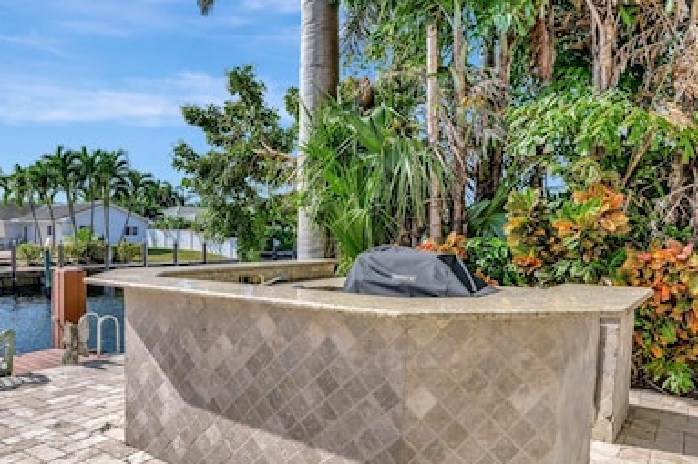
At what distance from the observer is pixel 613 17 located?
5278 mm

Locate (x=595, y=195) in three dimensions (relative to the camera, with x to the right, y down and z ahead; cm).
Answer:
(217, -34, 503)

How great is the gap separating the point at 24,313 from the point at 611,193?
16786 mm

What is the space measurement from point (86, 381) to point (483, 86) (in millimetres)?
5222

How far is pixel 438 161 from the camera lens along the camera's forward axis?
5.51 m

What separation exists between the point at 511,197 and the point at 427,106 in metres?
1.39

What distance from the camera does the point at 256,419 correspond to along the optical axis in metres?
2.61

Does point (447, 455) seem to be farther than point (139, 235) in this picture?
No

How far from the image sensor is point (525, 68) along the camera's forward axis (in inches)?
251

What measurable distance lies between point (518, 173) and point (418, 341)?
4.34m

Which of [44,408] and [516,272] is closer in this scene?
[44,408]

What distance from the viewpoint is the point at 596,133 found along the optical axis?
4642mm

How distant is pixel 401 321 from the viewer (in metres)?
2.15

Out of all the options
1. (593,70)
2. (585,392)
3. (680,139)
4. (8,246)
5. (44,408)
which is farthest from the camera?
(8,246)

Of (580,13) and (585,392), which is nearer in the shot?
(585,392)

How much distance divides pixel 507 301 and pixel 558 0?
15.9ft

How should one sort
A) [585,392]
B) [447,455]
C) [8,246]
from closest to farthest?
[447,455]
[585,392]
[8,246]

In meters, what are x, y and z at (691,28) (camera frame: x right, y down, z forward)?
(2.86, -1.76, 4.84)

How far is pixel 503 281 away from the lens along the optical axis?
548 cm

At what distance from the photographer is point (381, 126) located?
18.5ft

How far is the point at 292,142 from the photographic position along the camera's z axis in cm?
889

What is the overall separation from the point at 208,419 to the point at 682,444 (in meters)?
3.31

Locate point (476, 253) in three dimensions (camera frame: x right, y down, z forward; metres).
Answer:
(1.27, 0.22, 5.56)
